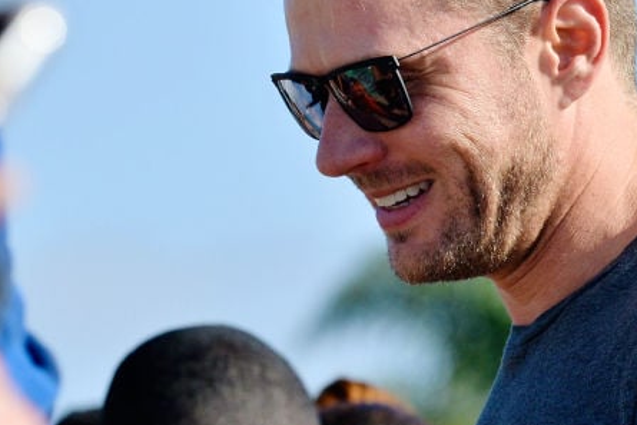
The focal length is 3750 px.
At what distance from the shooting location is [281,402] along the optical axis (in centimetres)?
821

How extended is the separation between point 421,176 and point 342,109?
313 millimetres

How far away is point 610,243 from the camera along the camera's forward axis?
639 cm

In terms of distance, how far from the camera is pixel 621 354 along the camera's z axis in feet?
18.5

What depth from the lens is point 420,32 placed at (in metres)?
7.00

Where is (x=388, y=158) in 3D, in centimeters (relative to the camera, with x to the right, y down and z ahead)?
(13, -10, 706)

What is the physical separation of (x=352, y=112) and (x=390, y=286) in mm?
32174

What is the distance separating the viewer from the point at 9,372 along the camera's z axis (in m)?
4.47

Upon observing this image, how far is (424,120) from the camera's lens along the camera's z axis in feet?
22.7

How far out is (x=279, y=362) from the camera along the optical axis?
334 inches

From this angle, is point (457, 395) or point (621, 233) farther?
point (457, 395)

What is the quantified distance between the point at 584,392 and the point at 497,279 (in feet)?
3.66

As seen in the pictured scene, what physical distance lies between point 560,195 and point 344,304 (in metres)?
32.8

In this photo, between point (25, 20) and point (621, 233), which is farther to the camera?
point (621, 233)

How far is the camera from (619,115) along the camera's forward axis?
6901 millimetres

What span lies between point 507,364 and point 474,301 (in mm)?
31492

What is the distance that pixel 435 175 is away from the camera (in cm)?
690

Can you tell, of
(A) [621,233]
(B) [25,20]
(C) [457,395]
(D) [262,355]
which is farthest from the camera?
(C) [457,395]

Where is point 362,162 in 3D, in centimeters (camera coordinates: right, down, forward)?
(8, -10, 712)

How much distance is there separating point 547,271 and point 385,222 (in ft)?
1.84

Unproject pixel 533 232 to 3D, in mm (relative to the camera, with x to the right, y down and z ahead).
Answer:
(380, 35, 6619)

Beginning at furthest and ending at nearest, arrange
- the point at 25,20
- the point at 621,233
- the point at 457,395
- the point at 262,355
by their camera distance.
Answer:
the point at 457,395 > the point at 262,355 > the point at 621,233 > the point at 25,20
